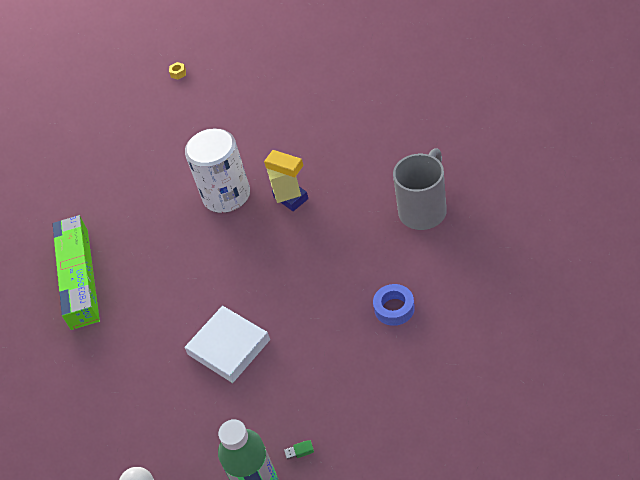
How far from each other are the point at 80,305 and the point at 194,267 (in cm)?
16.8

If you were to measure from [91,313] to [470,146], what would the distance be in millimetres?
602

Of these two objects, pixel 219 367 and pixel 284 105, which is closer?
pixel 219 367

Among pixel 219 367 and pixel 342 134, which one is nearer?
pixel 219 367

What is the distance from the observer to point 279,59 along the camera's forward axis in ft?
5.36

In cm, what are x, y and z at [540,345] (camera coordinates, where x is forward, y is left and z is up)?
(122.0, -27.8, -13.3)

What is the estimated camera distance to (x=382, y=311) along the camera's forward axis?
1.26 m

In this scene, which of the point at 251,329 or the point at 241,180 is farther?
the point at 241,180

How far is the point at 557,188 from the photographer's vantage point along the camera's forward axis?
1.37m

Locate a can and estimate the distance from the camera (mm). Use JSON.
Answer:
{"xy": [217, 170], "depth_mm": 1363}

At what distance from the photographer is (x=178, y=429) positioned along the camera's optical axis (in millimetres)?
1224

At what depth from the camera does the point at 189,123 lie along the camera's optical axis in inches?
61.83

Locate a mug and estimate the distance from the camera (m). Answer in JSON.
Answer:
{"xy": [421, 202], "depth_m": 1.317}

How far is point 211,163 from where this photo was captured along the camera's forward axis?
1354mm

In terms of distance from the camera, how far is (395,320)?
1.26 meters

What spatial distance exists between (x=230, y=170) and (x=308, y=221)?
13.5 cm

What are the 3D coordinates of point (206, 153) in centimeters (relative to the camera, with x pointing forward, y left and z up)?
(136.5, 16.0, 12.2)

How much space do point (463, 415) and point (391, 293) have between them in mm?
197

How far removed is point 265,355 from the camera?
4.176 ft
